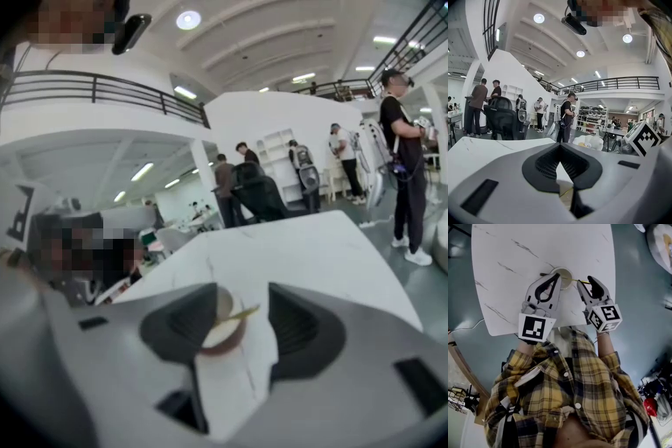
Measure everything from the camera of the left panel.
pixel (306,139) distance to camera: 2.302 m
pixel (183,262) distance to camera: 0.478 m
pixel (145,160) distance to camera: 3.336 m
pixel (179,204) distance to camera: 7.288 m
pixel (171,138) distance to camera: 2.407 m
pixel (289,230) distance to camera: 0.406 m
